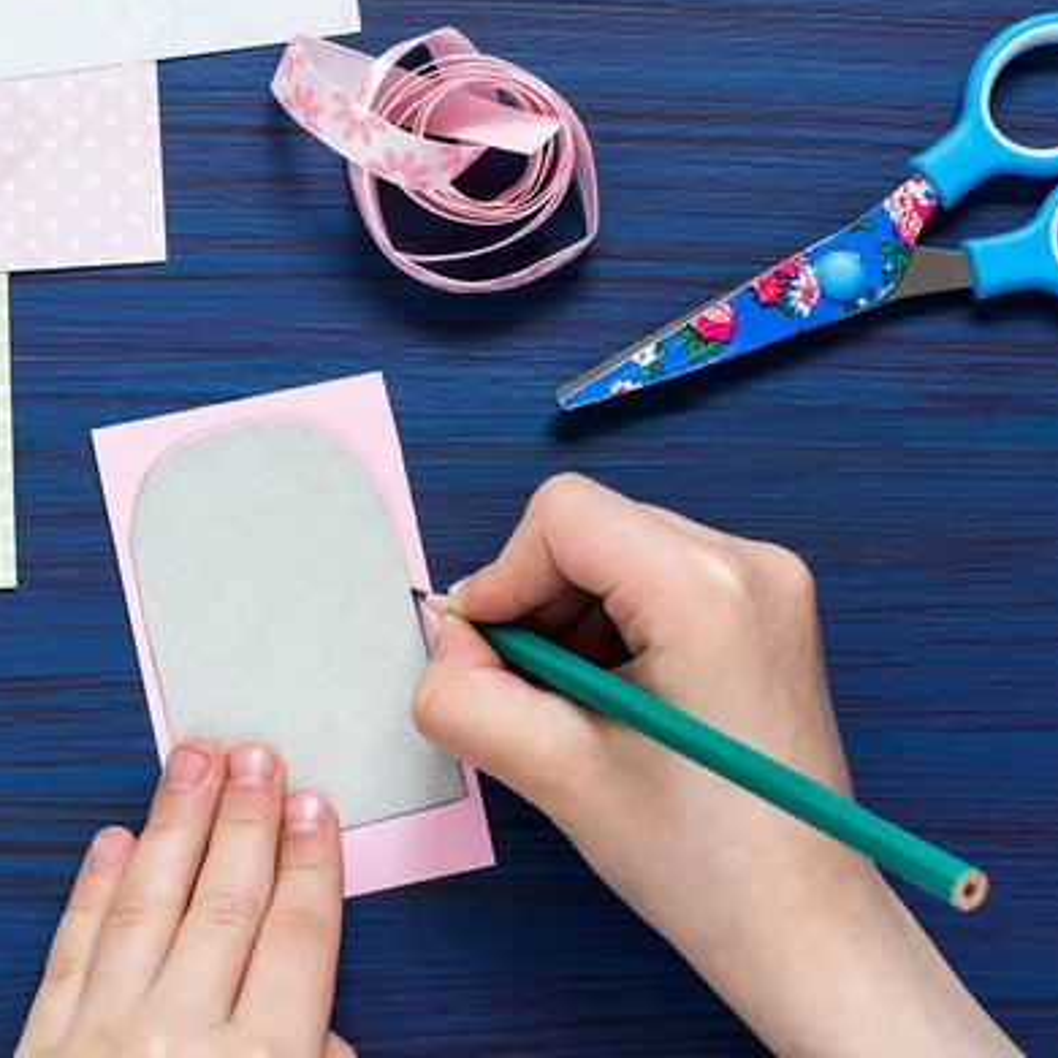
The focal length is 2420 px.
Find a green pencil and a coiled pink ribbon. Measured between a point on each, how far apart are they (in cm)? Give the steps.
Green pencil: at (741, 766), depth: about 55.0 cm
Coiled pink ribbon: at (443, 142), depth: about 67.6 cm
Offset across the image: about 17.2 cm
Depth offset = 67.6 - 55.0 = 12.6 cm
Distance = sqrt(offset across the image^2 + depth offset^2) = sqrt(17.2^2 + 12.6^2) = 21.3 cm
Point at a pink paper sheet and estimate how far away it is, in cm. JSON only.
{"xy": [386, 465], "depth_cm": 66.4}
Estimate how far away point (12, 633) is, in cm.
65.8
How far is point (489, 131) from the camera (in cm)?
65.9
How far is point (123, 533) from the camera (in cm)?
65.9
